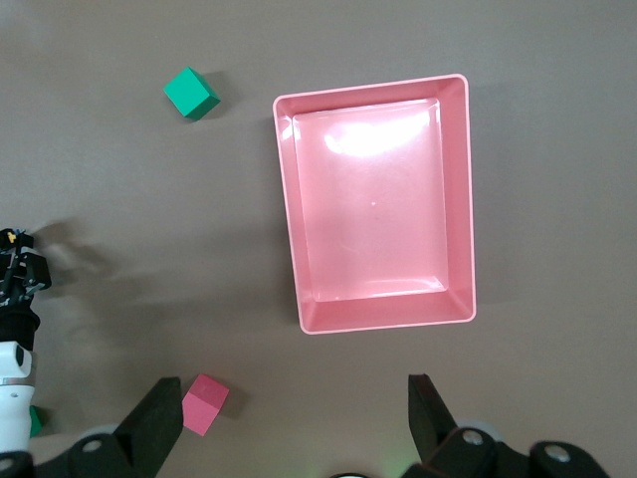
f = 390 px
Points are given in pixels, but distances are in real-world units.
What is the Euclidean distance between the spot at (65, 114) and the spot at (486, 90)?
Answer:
approximately 64.2 cm
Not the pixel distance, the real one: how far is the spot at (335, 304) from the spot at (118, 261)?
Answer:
approximately 37.0 cm
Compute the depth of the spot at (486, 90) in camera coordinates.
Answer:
approximately 55.5 cm
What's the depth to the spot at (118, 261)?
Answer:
approximately 64.2 cm
